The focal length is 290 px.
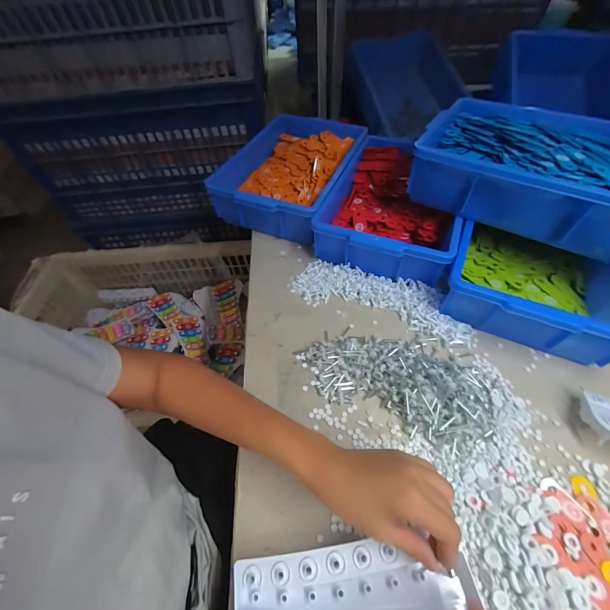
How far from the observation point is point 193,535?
0.379m

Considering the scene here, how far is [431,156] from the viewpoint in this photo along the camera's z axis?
46.2cm

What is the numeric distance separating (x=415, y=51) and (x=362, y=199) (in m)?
0.575

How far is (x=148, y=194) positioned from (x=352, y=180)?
0.831m

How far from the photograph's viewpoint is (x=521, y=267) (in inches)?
20.98

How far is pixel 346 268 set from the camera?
1.811ft

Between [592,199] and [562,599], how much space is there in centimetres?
44.8

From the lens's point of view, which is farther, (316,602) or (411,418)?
(411,418)

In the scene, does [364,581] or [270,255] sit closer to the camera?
[364,581]

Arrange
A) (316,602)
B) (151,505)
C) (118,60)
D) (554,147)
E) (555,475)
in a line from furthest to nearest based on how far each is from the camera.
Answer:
(118,60), (554,147), (555,475), (151,505), (316,602)

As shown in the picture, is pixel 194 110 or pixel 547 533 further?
pixel 194 110

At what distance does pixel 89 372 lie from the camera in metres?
0.285

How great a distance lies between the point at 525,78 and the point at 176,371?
1.025m

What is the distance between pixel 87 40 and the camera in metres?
0.679

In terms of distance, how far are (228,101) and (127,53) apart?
254 millimetres

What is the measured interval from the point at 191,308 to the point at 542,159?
1077 mm

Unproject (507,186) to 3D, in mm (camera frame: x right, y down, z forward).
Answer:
(301, -176, 430)

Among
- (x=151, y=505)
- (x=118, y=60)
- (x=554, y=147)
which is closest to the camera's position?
(x=151, y=505)

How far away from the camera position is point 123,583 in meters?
0.274

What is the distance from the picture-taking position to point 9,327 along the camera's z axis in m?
0.236

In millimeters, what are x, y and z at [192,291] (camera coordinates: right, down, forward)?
(-476, -58, 1222)

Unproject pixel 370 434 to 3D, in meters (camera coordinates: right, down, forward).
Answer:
(0.089, 0.174, 0.391)

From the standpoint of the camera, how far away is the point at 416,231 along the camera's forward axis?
1.831ft
